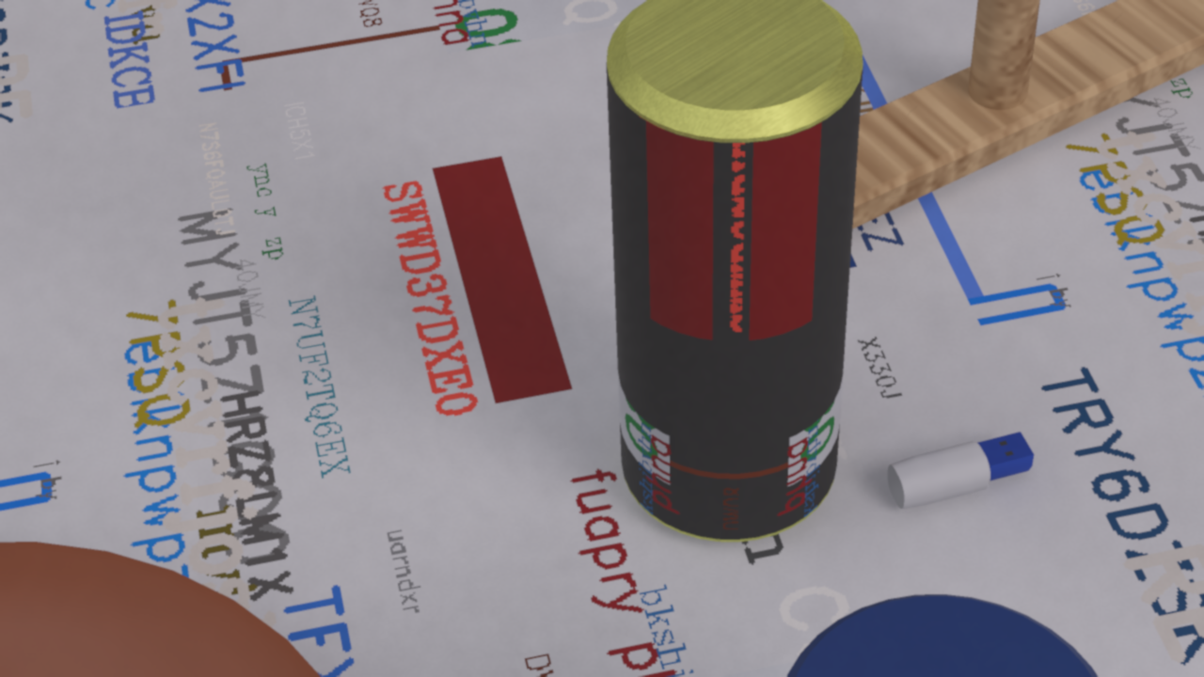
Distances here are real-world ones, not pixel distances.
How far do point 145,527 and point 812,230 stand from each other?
0.188m

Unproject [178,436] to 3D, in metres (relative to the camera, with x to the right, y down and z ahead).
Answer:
(-0.108, 0.025, 0.573)

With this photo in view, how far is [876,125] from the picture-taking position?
63.1 centimetres

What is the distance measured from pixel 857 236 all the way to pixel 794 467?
4.41 inches

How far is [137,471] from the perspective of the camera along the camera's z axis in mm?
565

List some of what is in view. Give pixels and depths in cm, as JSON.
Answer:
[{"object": "can", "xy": [732, 256], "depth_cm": 47.1}]

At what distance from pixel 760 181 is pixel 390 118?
0.739 ft

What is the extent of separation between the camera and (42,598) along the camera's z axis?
516mm

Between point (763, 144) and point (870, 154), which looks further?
point (870, 154)

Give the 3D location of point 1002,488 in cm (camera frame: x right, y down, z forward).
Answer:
(9.8, 3.7, 55.2)

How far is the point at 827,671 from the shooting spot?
39.8cm

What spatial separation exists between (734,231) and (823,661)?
104 millimetres

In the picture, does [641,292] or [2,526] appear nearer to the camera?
[641,292]

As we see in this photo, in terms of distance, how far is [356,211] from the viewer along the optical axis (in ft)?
2.069

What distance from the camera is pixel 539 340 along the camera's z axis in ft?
1.945

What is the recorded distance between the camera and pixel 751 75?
455mm

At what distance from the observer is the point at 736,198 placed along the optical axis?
45.9 cm

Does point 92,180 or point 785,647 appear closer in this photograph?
point 785,647
